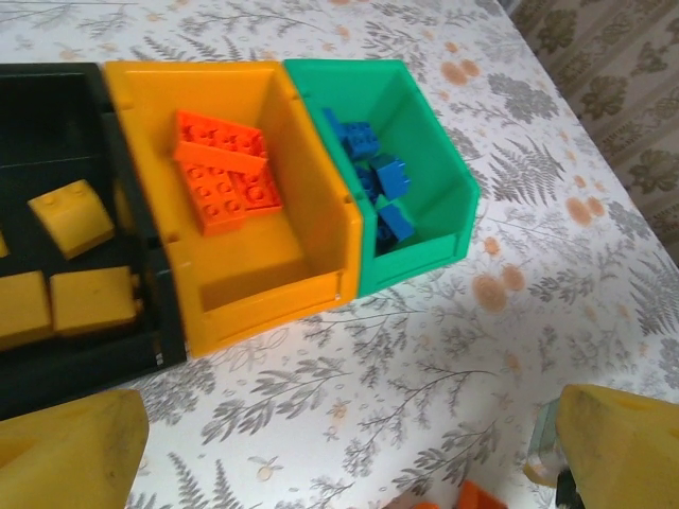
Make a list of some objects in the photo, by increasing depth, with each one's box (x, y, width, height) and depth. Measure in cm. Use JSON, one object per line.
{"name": "yellow toy block", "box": [0, 271, 52, 80], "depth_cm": 21.5}
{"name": "yellow toy block", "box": [50, 267, 91, 69], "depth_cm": 22.8}
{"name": "yellow toy block", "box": [29, 180, 85, 80], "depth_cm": 24.9}
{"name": "black plastic bin", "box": [0, 64, 186, 356], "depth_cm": 26.1}
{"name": "orange toy brick", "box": [174, 111, 93, 64], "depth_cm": 29.3}
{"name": "orange toy brick", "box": [179, 163, 67, 73], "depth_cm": 29.3}
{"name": "orange toy brick", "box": [231, 165, 51, 51], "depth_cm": 32.5}
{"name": "orange plastic bin", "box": [105, 62, 257, 294], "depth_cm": 32.7}
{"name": "blue toy brick", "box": [378, 204, 37, 38], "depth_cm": 34.2}
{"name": "blue toy brick", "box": [369, 154, 42, 46], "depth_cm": 34.4}
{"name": "green plastic bin", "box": [284, 59, 196, 237], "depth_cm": 35.8}
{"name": "blue toy brick", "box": [323, 108, 24, 35], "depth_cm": 36.1}
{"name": "blue toy brick", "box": [354, 164, 28, 40], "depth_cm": 36.1}
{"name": "blue toy brick", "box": [343, 122, 37, 39], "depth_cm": 38.0}

